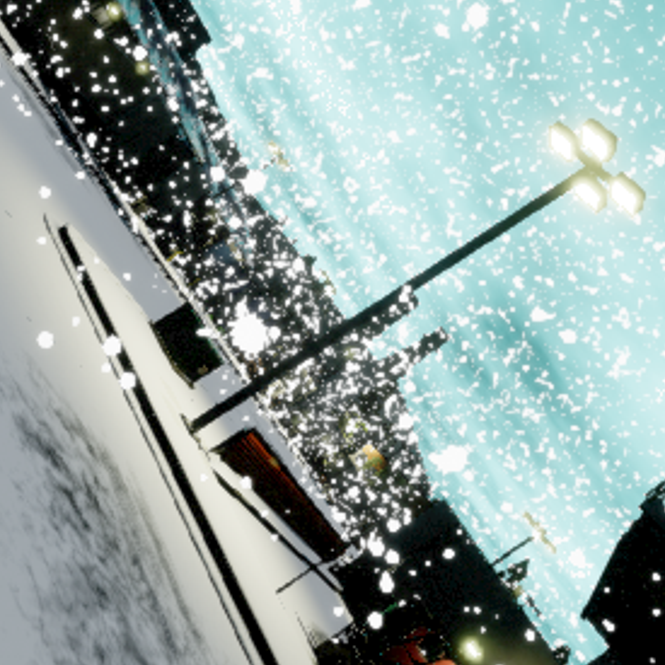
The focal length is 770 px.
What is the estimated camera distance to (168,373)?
17304 millimetres

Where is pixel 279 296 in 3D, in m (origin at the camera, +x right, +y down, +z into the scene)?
(-5.67, -4.01, 76.75)

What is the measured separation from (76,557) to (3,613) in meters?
1.75

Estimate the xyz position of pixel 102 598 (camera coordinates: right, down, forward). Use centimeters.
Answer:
(-199, 219, 680)

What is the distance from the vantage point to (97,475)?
8649 millimetres

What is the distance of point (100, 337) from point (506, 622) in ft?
68.7

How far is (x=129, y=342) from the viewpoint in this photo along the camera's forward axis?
14466mm

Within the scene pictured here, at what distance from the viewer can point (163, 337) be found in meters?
19.1

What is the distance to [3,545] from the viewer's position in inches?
215

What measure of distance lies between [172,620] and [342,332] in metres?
8.11

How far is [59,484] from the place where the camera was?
286 inches

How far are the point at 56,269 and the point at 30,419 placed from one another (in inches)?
246

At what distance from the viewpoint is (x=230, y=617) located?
11.0m

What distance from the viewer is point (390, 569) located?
30.2 metres

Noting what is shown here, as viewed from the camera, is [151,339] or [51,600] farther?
[151,339]

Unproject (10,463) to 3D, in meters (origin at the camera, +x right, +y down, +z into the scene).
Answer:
(-2.69, 1.05, 6.38)

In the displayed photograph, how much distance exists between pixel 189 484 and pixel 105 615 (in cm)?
564

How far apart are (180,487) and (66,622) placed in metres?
6.50

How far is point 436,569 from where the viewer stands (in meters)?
30.2
